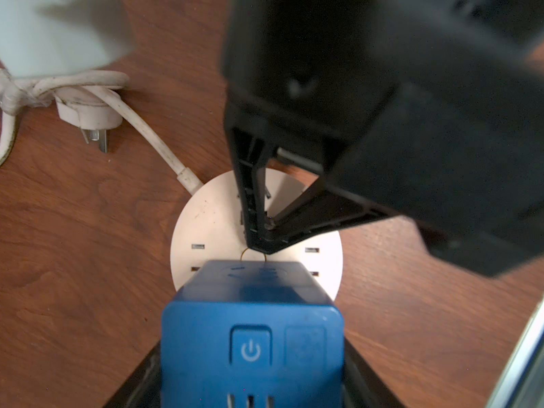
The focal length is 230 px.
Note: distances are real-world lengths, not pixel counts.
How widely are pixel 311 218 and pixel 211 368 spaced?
0.06 metres

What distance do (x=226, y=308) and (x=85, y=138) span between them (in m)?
0.16

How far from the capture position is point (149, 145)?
0.504ft

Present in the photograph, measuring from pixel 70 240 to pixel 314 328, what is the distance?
18.5 cm

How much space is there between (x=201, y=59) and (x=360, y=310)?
197 millimetres

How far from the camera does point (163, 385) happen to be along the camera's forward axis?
6.8cm

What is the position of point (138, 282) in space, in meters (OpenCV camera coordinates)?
(-0.100, 0.055, 0.161)

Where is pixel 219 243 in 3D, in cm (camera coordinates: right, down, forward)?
(-3.2, 2.2, 13.2)

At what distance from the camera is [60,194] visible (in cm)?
15.5

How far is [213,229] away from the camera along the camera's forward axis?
13.2cm

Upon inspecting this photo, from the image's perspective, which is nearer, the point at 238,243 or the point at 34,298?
the point at 238,243

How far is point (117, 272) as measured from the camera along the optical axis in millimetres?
160

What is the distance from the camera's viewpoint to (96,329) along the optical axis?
0.16 m

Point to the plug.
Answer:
(250, 318)

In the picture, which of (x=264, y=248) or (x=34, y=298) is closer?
(x=264, y=248)

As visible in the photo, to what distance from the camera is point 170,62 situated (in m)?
0.15

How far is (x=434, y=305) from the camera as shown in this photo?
6.69 inches

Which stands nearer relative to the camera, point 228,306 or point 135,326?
point 228,306
